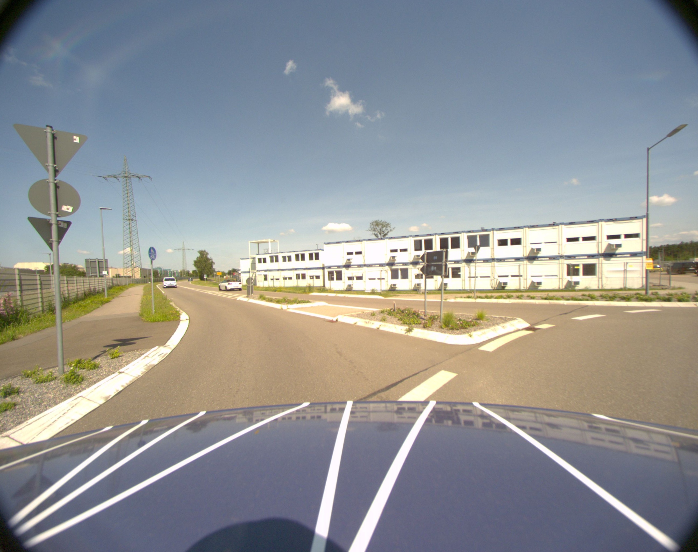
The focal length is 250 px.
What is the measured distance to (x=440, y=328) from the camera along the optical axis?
652 centimetres

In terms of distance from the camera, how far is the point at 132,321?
1011 cm

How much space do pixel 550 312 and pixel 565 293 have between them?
9.64 m

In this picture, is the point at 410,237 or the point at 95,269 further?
the point at 95,269

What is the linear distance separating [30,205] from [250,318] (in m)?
6.86

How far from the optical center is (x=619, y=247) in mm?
18535

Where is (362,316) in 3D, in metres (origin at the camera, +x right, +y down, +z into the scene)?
(0.45, 1.38, 9.07)

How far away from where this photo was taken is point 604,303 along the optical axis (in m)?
11.3

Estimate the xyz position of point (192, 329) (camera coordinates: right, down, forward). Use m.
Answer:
(-5.25, 1.70, 8.16)

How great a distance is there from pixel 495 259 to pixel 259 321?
69.1 ft

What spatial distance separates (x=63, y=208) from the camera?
389cm

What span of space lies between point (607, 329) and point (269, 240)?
44188 mm

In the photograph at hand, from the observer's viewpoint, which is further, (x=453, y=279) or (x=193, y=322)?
(x=453, y=279)

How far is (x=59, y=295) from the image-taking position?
13.5 m

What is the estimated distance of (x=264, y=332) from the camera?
7473mm

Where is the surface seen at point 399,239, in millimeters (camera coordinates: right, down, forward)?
(5013, -4019, 25121)

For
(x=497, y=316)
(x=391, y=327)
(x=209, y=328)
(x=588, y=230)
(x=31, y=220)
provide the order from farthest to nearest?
(x=588, y=230) → (x=497, y=316) → (x=209, y=328) → (x=391, y=327) → (x=31, y=220)

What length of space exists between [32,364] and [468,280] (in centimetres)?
2505

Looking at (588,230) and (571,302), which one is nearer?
(571,302)

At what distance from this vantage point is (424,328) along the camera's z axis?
22.1 ft

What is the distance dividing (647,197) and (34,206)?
77.9 ft

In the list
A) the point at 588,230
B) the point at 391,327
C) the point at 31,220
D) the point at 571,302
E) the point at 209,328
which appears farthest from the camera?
the point at 588,230

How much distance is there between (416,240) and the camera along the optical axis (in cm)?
2449
